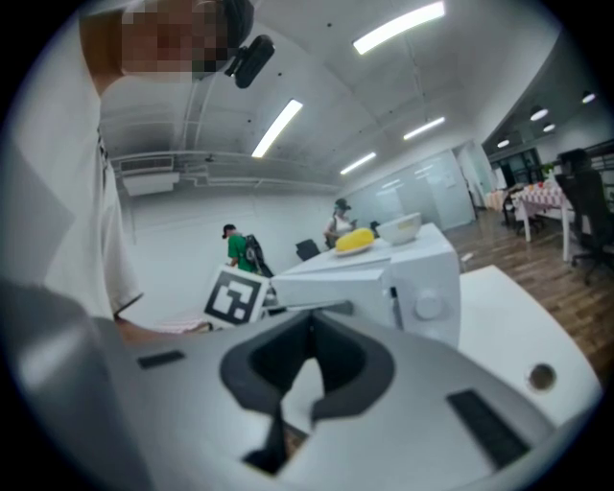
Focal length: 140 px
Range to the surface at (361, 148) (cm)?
444.7 centimeters, roughly.
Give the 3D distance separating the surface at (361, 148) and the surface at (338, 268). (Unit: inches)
Roughly 220.3 inches in a straight line.
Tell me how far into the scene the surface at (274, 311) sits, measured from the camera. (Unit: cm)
13.7 centimeters or so.
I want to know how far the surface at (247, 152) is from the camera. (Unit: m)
The camera is 3.110 meters from the surface at (247, 152).
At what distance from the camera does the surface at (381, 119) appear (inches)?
It's roughly 125.3 inches from the lens.
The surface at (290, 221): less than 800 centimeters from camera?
Yes
